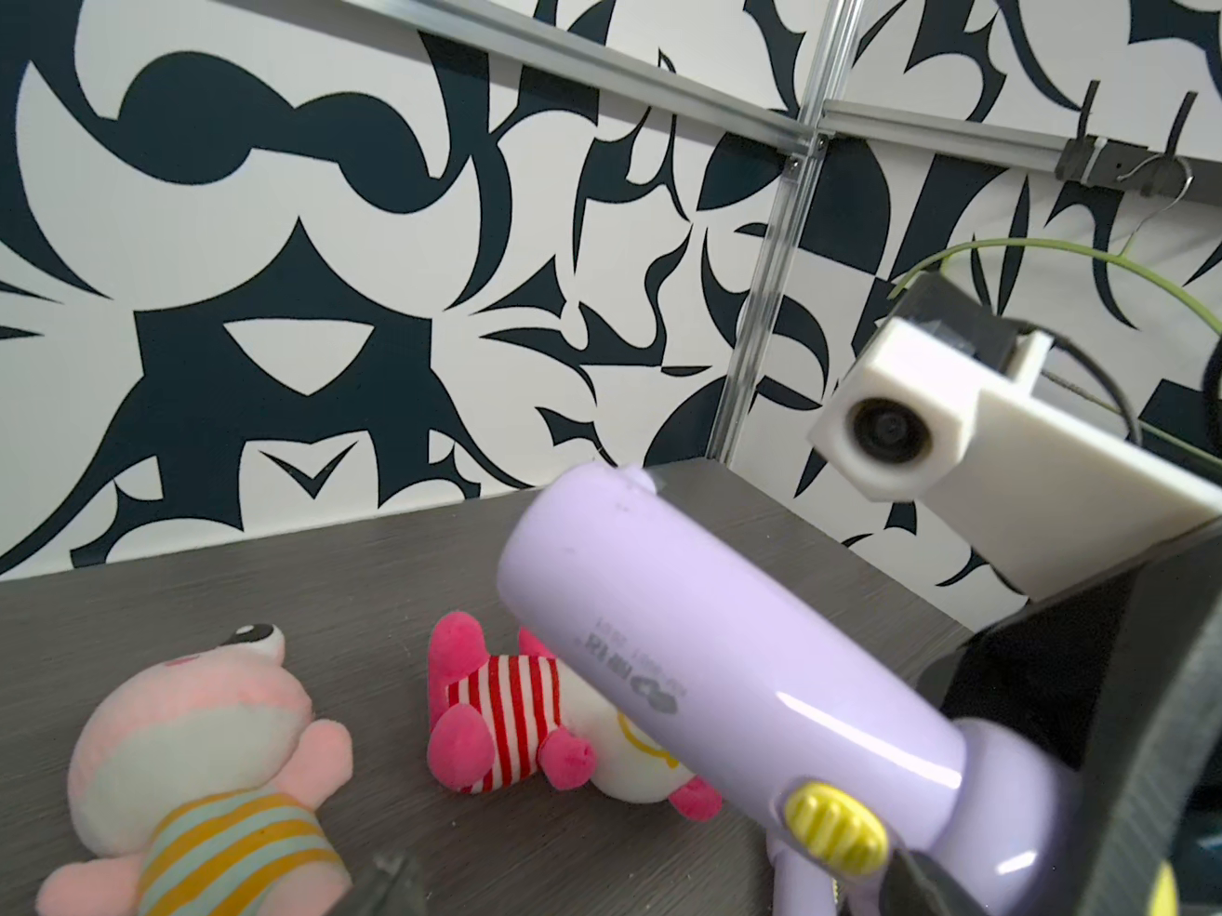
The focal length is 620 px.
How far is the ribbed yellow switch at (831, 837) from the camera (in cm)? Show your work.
Real size ~ 1.2 cm
Opposite edges: (816, 858), (858, 802)
Apparent size = sqrt((858 - 816)**2 + (858 - 802)**2) = 70 px
Distance = focal length * real size / apparent size = 620 * 1.2 / 70 = 10.6 cm
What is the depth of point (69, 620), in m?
0.44
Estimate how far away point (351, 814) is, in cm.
37.0
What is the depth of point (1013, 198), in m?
0.68
